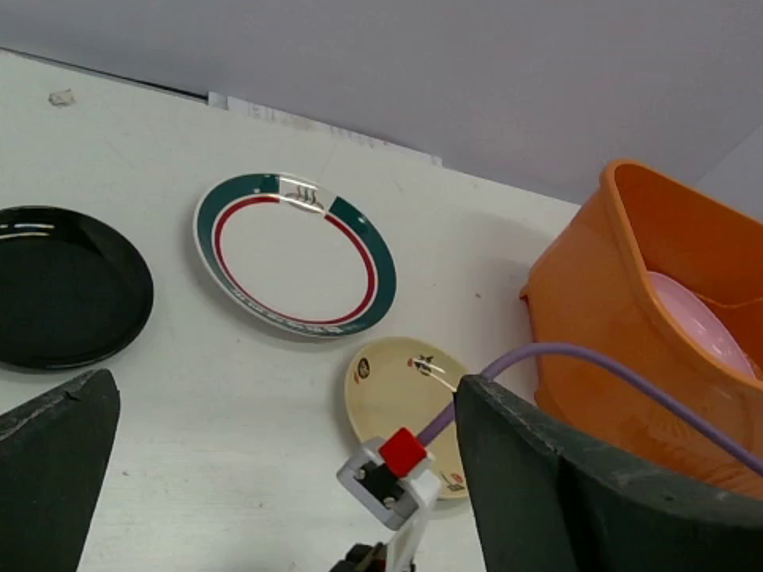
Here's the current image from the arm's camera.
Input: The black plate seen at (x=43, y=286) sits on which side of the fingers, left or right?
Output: left
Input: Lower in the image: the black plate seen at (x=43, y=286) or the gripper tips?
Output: the gripper tips
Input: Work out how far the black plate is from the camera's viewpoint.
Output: around 46.0 cm
